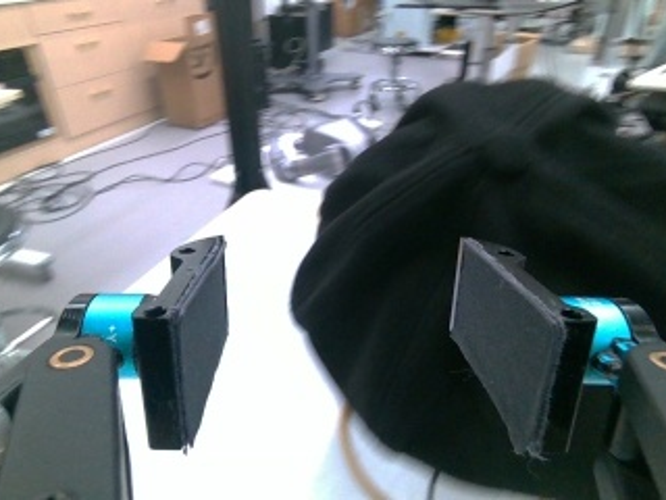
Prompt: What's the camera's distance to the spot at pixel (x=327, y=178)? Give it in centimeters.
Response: 208.3 centimeters

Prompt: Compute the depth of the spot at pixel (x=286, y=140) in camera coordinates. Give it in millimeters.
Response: 2421 millimeters

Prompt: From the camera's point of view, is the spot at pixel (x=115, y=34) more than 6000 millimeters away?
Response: no

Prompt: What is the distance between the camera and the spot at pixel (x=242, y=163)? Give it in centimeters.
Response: 143.1 centimeters

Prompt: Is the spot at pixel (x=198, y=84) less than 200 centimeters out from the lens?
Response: no

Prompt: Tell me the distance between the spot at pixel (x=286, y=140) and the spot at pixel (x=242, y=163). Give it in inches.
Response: 40.9 inches

